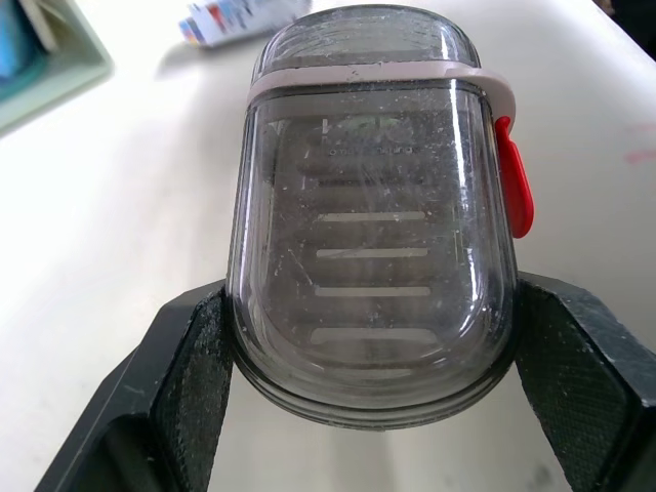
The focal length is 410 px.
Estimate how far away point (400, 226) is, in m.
0.09
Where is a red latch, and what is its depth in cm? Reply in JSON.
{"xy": [516, 190], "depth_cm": 9.7}
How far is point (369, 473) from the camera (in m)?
0.13
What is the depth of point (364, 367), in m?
0.08
